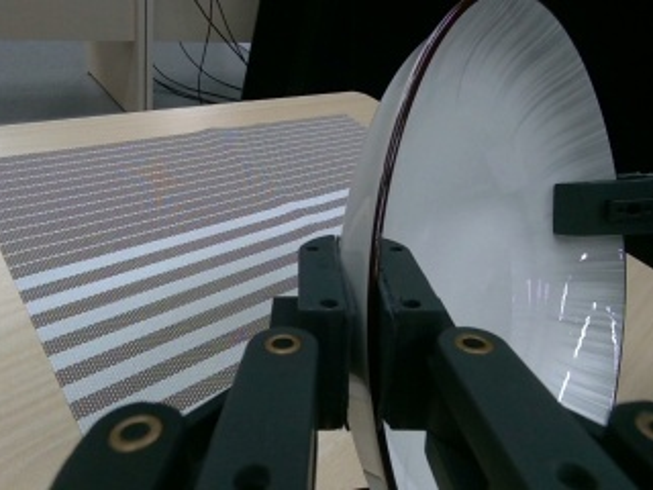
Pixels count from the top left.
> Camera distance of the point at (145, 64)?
~1.648 meters
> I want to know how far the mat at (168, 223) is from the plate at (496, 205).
~0.266 meters
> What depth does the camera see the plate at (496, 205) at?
~0.186 meters
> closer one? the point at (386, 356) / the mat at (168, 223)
the point at (386, 356)
